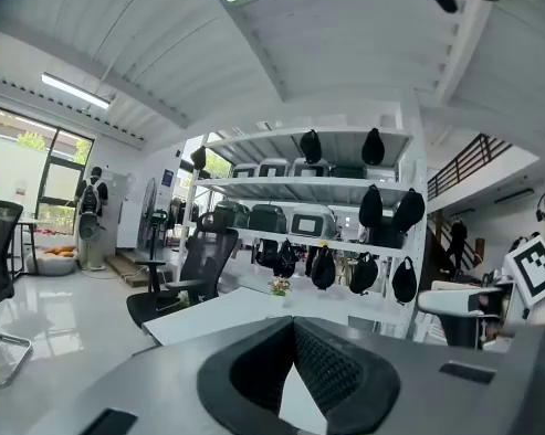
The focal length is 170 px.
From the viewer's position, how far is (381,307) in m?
0.895

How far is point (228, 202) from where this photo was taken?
1531 millimetres

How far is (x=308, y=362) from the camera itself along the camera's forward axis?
76 millimetres

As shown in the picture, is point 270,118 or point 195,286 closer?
point 195,286

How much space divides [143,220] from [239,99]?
3.485 meters

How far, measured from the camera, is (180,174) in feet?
15.542

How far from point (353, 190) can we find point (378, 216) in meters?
0.343

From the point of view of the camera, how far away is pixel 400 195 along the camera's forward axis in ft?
3.226

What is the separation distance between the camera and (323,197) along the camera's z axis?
1497 mm

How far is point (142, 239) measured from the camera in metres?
3.561

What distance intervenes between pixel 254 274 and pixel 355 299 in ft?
2.791

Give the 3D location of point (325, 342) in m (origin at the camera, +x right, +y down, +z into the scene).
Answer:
(0.026, 0.064, 0.068)

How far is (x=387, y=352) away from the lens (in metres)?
0.050

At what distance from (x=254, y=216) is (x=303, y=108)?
1.531 m

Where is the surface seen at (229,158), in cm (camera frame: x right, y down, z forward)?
(-52.0, -71.4, 196.9)

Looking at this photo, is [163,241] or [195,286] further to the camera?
[163,241]

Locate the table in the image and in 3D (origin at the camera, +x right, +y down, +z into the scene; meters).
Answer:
(229, 311), at (-0.191, 0.397, 0.634)

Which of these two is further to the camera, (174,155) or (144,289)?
(174,155)
